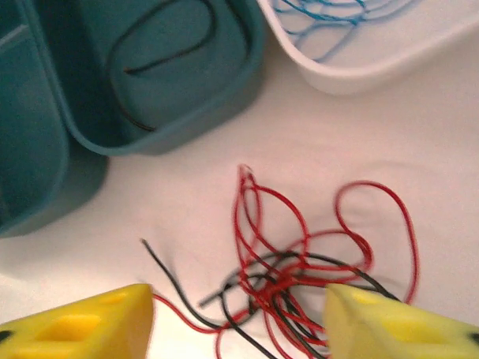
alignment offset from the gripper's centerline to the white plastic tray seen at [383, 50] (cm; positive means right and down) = +11.1, -6.1
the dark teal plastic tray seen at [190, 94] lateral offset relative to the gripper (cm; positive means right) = -4.4
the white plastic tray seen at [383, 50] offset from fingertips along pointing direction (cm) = 19.3
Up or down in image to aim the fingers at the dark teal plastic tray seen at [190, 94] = up
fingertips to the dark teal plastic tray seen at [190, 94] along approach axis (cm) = 21.9
